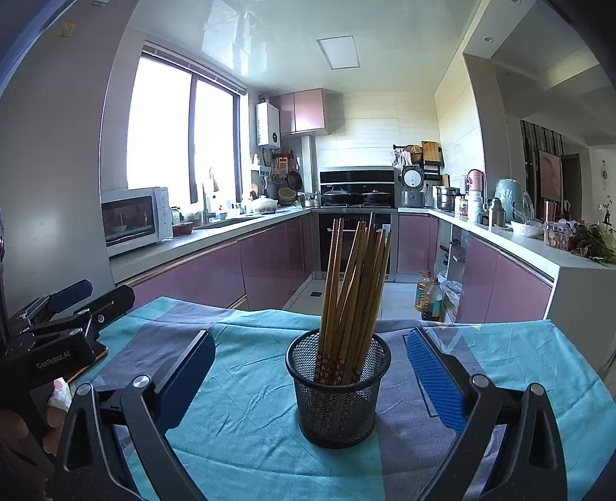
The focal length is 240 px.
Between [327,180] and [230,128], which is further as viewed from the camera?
[327,180]

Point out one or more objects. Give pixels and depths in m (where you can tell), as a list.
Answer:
- mesh cup [339, 401]
- chopsticks [354, 293]: 0.203 m

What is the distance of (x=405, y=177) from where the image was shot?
92.45 inches

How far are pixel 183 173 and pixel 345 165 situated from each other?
187.6 cm

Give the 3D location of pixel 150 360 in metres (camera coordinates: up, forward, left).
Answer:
(-0.150, 0.294, 0.254)

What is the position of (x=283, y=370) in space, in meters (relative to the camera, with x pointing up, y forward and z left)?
(-0.139, 0.297, 0.035)

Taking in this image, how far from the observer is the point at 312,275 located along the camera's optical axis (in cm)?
263.4

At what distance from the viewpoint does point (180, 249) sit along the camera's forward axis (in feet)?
2.592

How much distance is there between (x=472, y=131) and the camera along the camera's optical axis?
52.36 inches

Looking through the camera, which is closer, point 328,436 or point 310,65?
point 328,436

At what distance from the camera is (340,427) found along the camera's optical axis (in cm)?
17.1

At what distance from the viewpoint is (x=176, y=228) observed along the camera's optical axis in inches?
41.19

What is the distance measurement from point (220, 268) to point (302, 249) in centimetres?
134.8

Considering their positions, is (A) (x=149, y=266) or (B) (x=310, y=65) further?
(B) (x=310, y=65)

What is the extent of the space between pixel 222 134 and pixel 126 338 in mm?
2223

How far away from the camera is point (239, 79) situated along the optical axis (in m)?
1.789

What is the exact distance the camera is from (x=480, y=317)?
949 mm

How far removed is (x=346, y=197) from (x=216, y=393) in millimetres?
2433
